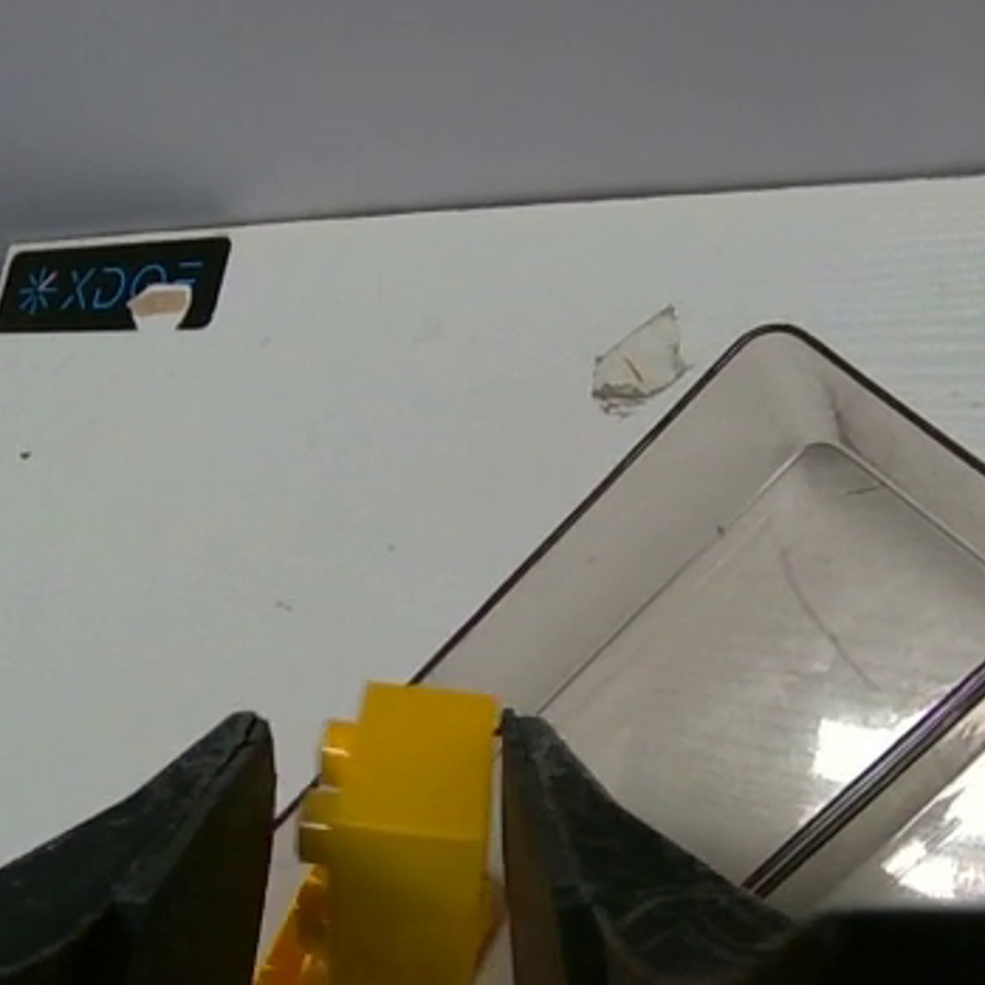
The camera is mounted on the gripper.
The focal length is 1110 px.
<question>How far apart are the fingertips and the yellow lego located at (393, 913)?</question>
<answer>24 mm</answer>
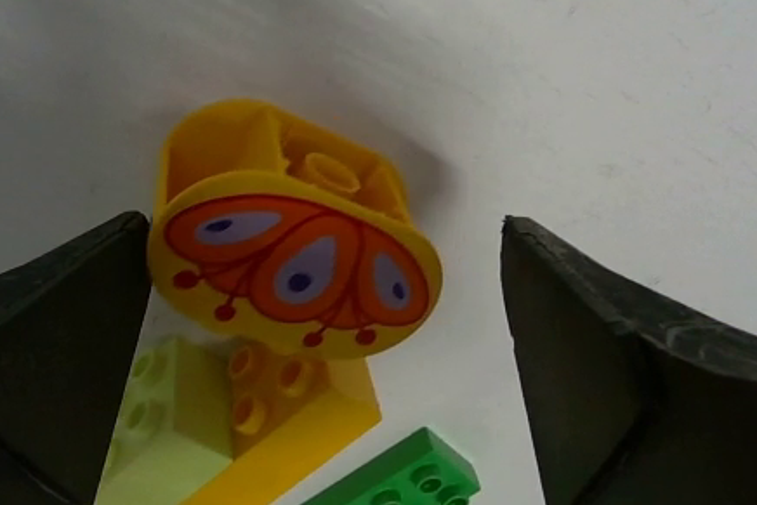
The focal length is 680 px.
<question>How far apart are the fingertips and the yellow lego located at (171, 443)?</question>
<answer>62 mm</answer>
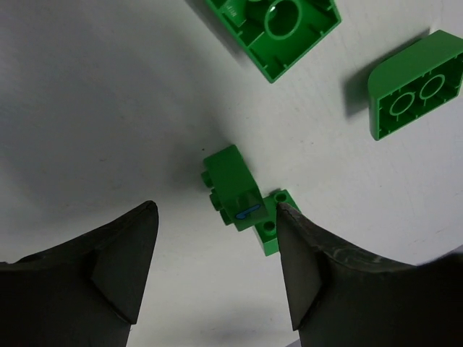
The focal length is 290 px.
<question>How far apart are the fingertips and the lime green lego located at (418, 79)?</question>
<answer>118 mm</answer>
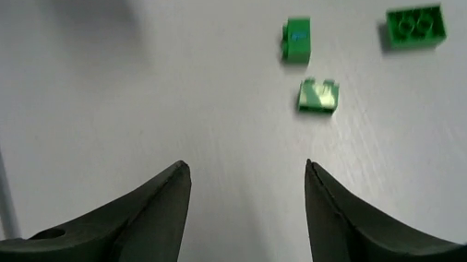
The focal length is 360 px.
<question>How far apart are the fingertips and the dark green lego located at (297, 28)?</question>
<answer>193 mm</answer>
